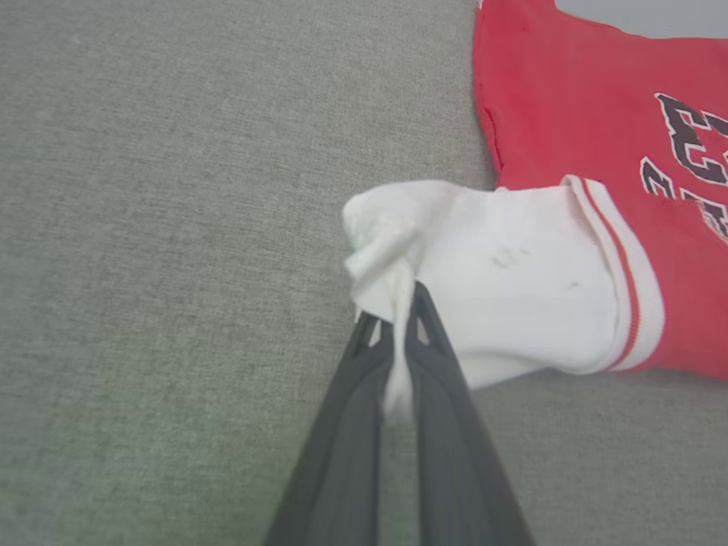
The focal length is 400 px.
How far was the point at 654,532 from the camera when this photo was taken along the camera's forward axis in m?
0.128

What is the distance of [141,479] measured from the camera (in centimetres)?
12.1

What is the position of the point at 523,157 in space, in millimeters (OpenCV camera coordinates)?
(79, -58, 188)

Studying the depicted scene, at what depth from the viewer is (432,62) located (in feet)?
0.768

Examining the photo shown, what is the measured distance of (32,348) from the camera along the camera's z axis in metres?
0.132

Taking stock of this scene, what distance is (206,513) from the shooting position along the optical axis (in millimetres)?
119

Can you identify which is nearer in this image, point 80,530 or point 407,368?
point 407,368

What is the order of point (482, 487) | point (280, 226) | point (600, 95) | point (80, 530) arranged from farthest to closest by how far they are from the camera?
point (600, 95), point (280, 226), point (80, 530), point (482, 487)

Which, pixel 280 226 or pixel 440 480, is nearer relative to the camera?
pixel 440 480

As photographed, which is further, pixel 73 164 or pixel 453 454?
pixel 73 164

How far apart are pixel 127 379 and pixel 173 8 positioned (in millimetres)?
205

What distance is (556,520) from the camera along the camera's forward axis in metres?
0.127

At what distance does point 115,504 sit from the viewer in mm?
118

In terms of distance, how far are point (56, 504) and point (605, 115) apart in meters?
0.302

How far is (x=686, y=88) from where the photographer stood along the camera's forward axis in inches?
10.40

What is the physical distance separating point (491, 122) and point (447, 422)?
17.8cm

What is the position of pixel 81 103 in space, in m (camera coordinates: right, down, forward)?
(-0.120, -0.072, 0.178)

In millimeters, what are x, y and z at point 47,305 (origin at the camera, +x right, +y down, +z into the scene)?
(-102, 11, 138)

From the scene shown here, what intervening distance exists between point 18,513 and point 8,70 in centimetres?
18.1

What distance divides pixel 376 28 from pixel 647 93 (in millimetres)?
189

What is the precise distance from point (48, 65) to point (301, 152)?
0.123 metres

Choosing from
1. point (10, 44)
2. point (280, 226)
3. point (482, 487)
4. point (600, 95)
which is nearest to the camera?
point (482, 487)

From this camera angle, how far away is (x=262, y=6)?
241 millimetres
